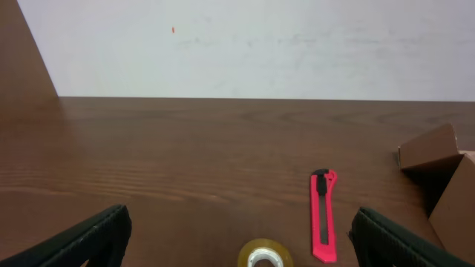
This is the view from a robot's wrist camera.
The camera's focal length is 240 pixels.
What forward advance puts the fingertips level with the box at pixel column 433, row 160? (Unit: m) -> 0.169 metres
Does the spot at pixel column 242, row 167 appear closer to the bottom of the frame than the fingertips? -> No
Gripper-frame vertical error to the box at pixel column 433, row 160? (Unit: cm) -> Down by 8.0 centimetres
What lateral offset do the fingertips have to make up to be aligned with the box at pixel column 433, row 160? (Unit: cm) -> Right by 23.0 centimetres
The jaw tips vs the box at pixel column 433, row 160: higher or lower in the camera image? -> Lower
